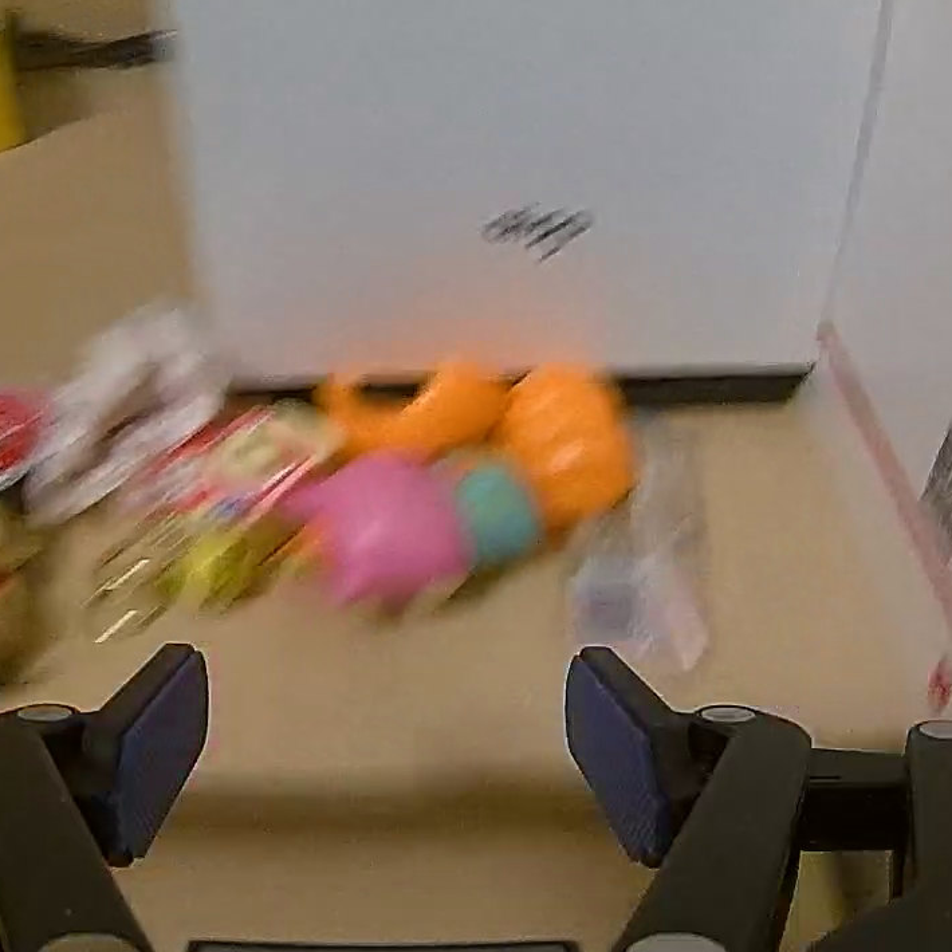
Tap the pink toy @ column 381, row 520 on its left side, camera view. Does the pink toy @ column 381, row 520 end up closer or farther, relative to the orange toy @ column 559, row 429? Closer
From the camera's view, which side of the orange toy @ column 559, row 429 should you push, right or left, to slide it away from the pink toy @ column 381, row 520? Left
